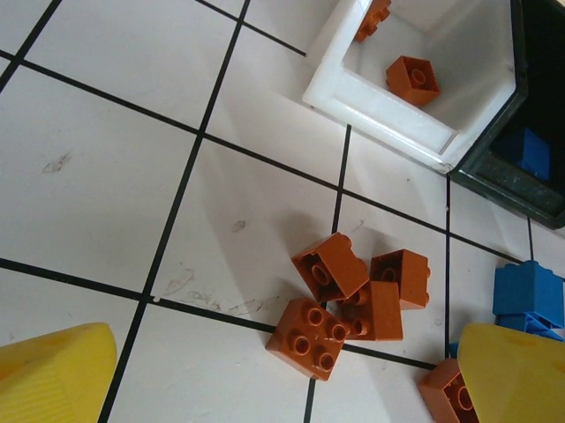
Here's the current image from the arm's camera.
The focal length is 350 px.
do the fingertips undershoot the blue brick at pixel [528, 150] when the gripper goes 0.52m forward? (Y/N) N
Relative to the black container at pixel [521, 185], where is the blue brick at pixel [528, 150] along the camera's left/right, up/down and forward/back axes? 0.025m right; 0.032m up; 0.027m forward
